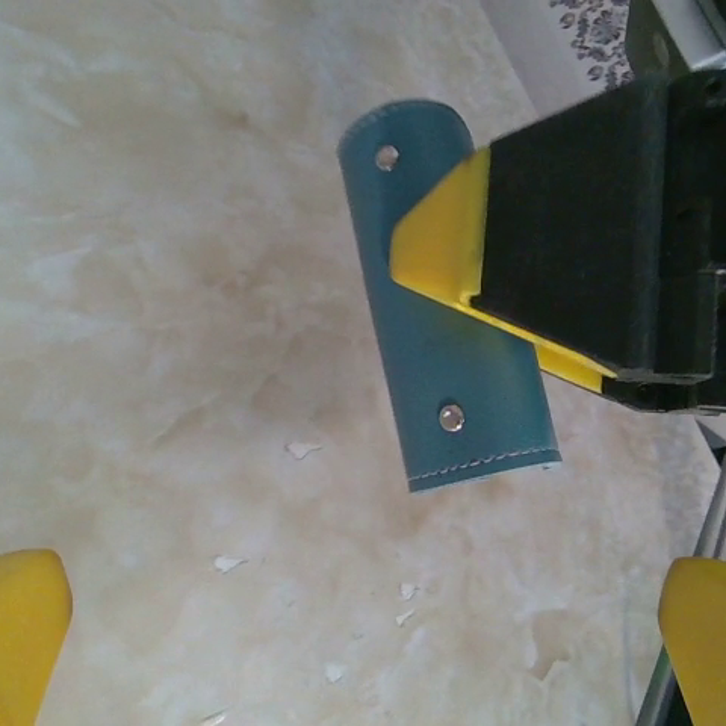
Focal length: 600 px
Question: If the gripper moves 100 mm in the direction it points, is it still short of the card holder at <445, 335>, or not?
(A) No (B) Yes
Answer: (A) No

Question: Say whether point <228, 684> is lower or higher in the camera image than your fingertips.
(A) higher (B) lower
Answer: (B) lower

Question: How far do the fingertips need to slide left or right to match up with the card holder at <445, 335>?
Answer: Right 0.020 m

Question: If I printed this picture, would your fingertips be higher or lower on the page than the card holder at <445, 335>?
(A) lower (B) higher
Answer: (A) lower

